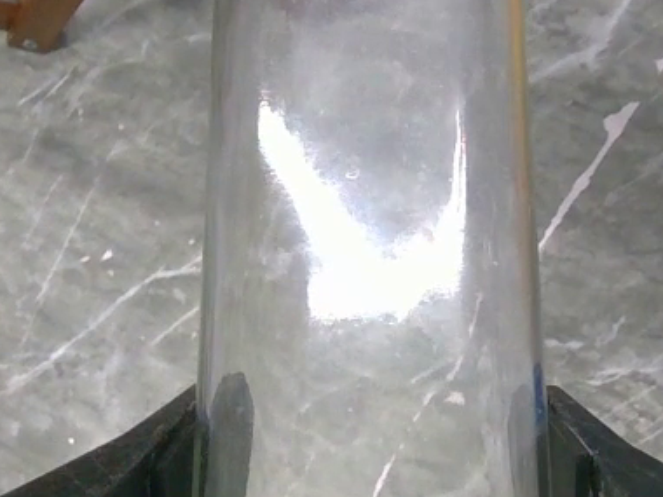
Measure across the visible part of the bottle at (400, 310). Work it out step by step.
True size ≈ 5.4 cm
Edges: (203, 310), (538, 310)
Apparent size = 538 - 203 = 335 px
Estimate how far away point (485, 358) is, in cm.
11.6
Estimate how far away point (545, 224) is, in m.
0.38
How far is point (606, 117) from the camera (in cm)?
38.3
